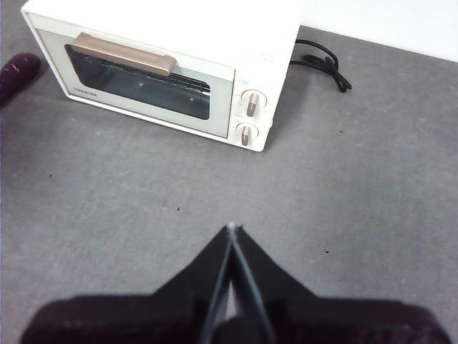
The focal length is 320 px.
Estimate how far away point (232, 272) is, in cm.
11.6
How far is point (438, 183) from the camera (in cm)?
60.1
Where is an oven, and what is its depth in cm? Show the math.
Location: (164, 67)
Edges: (24, 17), (281, 86)
Span in the image = √((281 − 24)² + (86 − 17)²) = 266 px
Real span ≈ 36.7 cm
Distance from the camera = focal length × real span / span in the image = 320 × 36.7 / 266 = 44.2 cm
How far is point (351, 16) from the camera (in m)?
0.743
